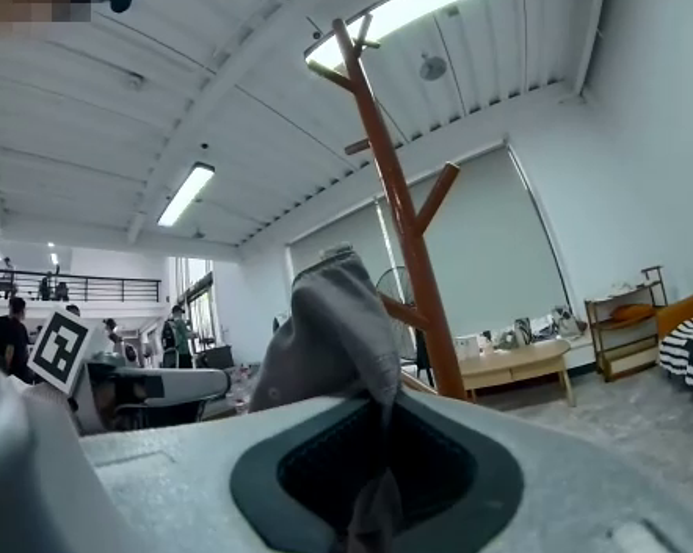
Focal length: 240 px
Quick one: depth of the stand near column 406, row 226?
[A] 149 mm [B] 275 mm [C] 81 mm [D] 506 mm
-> [B]
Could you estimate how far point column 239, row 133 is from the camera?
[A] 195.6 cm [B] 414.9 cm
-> [A]
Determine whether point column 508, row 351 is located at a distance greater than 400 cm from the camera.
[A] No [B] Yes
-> [A]
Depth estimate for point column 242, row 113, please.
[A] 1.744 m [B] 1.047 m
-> [A]
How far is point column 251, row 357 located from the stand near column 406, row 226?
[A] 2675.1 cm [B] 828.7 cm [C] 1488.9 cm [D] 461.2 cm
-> [D]
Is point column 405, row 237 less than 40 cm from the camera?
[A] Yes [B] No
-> [A]
